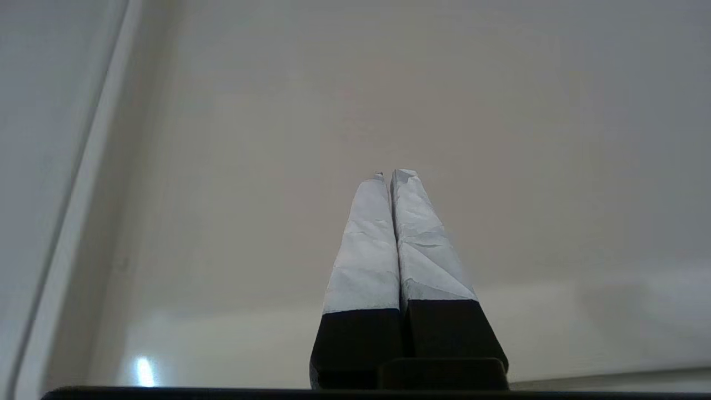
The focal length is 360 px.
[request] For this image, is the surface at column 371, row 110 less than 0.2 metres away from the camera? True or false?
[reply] false
